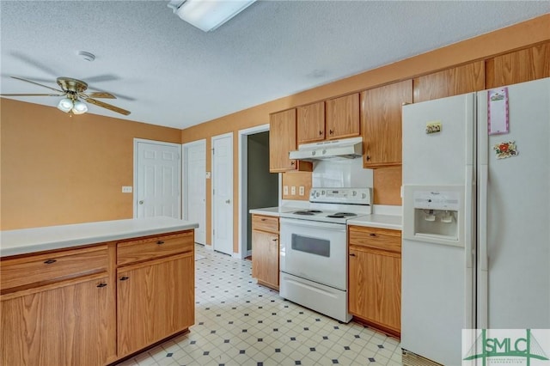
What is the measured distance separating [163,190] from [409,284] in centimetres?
465

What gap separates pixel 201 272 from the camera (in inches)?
138

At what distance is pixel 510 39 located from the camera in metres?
1.91

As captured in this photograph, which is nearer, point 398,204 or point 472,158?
point 472,158

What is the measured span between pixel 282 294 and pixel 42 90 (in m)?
3.87

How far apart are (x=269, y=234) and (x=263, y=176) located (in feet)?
6.01

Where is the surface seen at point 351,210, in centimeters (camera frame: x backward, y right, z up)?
(-273, 84, -31)

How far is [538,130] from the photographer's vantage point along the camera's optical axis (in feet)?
4.16

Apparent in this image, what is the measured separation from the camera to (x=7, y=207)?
3.43 metres

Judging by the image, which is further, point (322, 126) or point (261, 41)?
point (322, 126)

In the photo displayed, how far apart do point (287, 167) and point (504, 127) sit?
6.62 ft

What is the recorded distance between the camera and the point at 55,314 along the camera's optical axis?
4.65ft

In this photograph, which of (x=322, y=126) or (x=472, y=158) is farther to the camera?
(x=322, y=126)

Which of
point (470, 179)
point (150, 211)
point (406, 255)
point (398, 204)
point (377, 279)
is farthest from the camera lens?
point (150, 211)

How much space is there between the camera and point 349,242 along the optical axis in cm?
219

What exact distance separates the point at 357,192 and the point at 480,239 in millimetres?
1330

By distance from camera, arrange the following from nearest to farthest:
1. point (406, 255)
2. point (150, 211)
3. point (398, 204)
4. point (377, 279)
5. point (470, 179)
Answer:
point (470, 179)
point (406, 255)
point (377, 279)
point (398, 204)
point (150, 211)

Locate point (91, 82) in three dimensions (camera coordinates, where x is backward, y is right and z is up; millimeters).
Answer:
(-2875, -2130, 1172)

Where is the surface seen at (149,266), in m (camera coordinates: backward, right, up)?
(-1.79, -0.91, -0.61)

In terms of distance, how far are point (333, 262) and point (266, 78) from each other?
209cm

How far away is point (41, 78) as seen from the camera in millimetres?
2766

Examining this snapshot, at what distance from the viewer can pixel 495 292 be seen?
1.38 metres

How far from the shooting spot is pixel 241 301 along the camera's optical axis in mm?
2664
